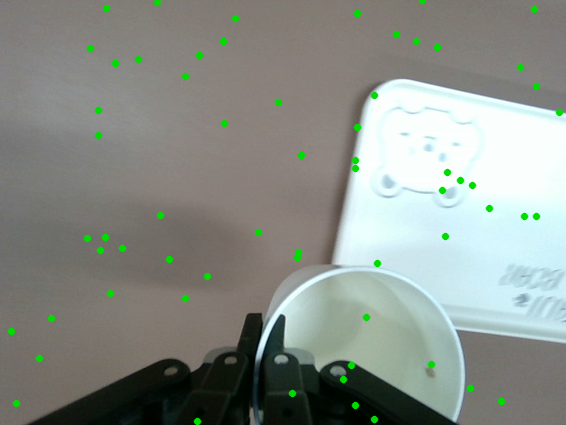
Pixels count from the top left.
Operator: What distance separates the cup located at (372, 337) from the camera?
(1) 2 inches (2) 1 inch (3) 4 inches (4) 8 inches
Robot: 4
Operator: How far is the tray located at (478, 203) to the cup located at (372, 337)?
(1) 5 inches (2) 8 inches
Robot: 2
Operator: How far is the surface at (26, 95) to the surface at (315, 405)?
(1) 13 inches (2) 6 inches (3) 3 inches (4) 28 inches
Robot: 1
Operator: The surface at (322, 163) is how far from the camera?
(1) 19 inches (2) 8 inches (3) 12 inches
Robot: 3
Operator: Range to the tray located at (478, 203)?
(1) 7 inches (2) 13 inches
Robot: 2
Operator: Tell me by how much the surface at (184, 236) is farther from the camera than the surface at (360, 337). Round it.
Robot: 5 inches
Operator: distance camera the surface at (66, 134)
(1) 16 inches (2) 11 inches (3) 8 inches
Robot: 2
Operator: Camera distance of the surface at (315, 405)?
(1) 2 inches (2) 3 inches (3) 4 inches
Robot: 3
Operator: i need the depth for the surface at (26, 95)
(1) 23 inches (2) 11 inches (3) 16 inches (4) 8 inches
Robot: 2
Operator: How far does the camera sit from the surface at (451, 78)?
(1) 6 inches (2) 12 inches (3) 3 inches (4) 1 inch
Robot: 2
